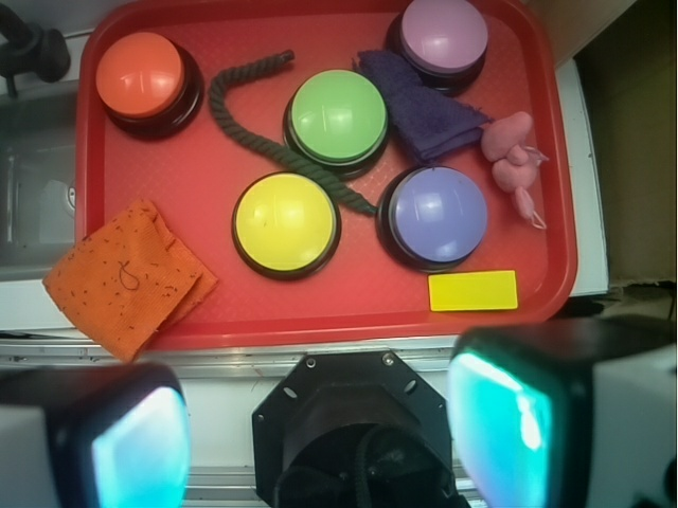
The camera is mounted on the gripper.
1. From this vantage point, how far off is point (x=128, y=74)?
269 mm.
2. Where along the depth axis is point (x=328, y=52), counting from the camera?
300 mm.
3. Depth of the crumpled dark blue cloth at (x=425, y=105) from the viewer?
274 mm.
